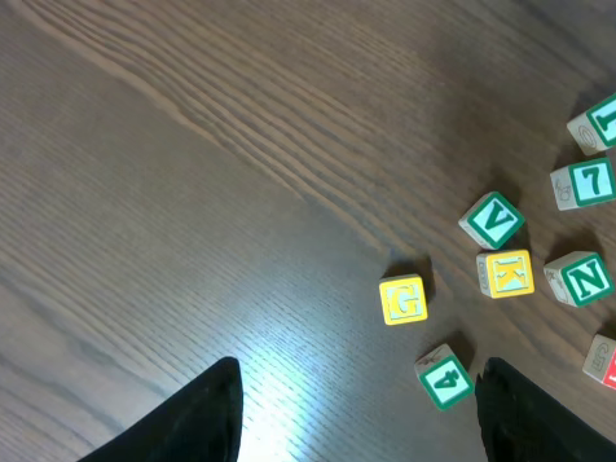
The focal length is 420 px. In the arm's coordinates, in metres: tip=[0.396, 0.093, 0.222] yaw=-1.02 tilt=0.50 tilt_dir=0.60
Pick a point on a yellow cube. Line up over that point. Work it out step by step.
Yellow cube: at (403, 304)
Spot straight below the gripper: (361, 291)
Error right in the image ~ 0.030 m
Error up in the image ~ -0.007 m
Image right, in the arm's axes = (cos(yaw), sin(yaw)) = (cos(-1.02), sin(-1.02)) = (0.523, -0.852)
Image up, in the arm's axes = (-sin(yaw), cos(yaw)) = (0.852, 0.523)
Move = error right * image right + error up * image up = 0.030 * (0.523, -0.852) + (-0.007) * (0.852, 0.523) = (0.010, -0.029) m
Goal = tip + move = (0.396, 0.093) + (0.010, -0.029) = (0.406, 0.064) m
Length of the move = sqrt(0.010**2 + (-0.029)**2) = 0.031 m
Lined up before moving (within 0.02 m)? 0.031 >= 0.02, so no
